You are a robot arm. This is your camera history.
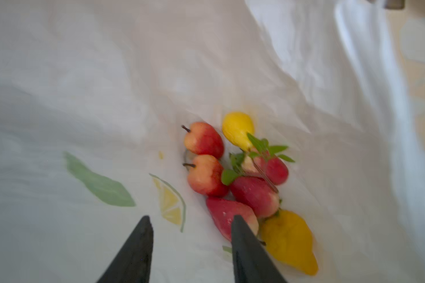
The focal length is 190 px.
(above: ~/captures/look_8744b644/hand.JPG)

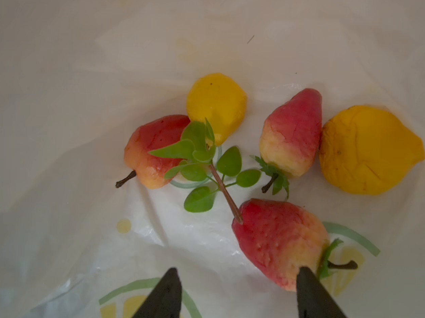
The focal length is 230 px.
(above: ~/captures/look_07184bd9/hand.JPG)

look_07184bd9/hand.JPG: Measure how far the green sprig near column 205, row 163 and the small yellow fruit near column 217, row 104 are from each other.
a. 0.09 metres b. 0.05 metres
b. 0.05 metres
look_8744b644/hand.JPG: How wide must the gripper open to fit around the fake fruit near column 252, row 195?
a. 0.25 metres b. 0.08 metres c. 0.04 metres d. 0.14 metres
c. 0.04 metres
